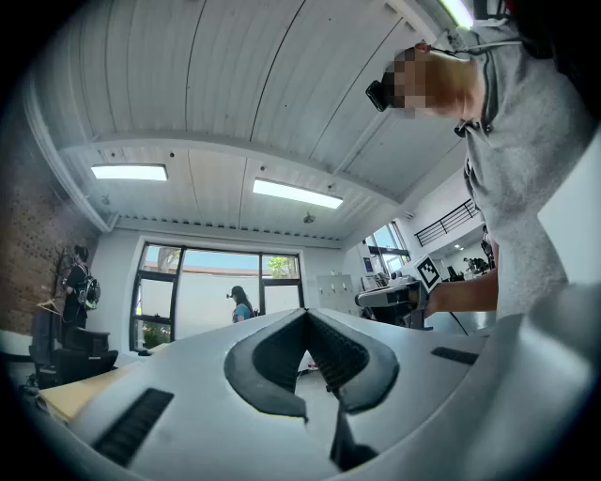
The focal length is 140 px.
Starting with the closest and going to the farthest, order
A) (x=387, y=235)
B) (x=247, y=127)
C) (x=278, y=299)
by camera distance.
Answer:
(x=247, y=127)
(x=278, y=299)
(x=387, y=235)

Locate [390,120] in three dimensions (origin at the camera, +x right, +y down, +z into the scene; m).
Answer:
(0.990, -1.380, 1.173)

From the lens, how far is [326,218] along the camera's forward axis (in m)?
2.851

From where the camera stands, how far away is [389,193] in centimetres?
227.0

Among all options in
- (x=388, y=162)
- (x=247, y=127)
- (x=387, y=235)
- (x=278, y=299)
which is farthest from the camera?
(x=387, y=235)

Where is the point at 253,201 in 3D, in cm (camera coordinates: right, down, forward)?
(-80.1, -63.9, 214.7)

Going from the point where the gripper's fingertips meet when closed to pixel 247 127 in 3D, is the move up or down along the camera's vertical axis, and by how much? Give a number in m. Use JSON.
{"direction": "up", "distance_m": 1.233}

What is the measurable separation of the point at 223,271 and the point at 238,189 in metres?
1.767

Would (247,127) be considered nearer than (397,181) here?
Yes

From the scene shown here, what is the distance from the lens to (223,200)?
78.85 inches

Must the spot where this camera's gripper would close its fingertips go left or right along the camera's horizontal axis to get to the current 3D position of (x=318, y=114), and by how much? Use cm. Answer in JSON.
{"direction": "right", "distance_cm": 14.9}

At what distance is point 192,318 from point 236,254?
1.581 meters

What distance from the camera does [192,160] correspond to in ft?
4.311

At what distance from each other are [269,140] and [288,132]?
223mm

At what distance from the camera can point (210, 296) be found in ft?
7.812

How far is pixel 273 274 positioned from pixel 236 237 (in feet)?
3.797

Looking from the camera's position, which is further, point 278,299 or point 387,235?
point 387,235

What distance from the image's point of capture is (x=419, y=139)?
1.338m

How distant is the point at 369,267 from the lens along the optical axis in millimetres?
4099

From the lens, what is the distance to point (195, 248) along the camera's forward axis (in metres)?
2.577

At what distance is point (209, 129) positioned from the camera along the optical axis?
107.7cm

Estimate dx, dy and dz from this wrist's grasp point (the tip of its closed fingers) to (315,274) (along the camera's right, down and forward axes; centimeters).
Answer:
(28.5, 71.9, 311.0)

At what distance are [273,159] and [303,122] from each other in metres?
0.507

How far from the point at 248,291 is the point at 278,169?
2357 millimetres

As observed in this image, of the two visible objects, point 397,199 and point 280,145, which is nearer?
point 280,145

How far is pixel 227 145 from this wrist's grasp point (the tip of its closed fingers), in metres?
1.613

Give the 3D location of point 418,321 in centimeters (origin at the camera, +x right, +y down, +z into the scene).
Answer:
(22.3, 15.6, 20.8)
